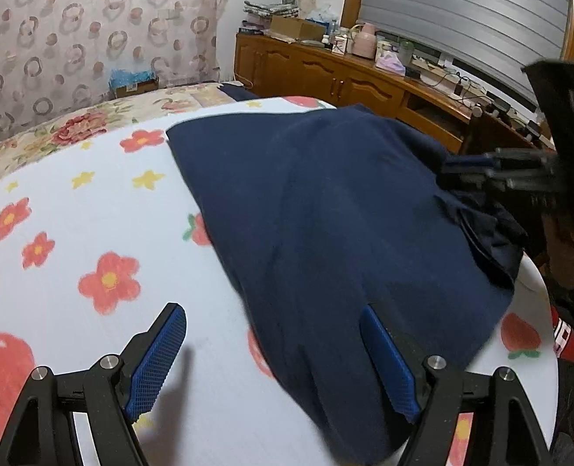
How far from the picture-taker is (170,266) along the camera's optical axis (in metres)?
0.155

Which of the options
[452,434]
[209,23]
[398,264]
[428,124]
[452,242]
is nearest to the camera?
[452,434]

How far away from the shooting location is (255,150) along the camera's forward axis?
0.764 feet

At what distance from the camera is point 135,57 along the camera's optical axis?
1347 mm

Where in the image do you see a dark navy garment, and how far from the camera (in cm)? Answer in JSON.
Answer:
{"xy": [336, 225], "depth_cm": 15.9}

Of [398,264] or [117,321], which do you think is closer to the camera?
[117,321]

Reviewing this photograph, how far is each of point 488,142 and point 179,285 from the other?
78.9 cm

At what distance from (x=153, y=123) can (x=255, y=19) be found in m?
1.871

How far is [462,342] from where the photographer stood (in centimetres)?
12.1

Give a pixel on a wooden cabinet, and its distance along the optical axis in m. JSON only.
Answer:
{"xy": [323, 76], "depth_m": 1.314}

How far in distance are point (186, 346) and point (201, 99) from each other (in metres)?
1.185

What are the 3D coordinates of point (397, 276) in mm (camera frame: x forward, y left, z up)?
(144, -63, -24)

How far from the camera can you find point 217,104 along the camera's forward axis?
104.1 cm

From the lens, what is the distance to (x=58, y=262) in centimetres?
13.6

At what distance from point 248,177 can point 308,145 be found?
0.074m

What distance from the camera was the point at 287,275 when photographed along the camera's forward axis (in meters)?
0.143

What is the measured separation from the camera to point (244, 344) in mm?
131

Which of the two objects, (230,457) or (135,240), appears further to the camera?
(135,240)

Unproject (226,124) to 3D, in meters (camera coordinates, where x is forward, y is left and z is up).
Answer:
(0.266, 0.063, 0.115)
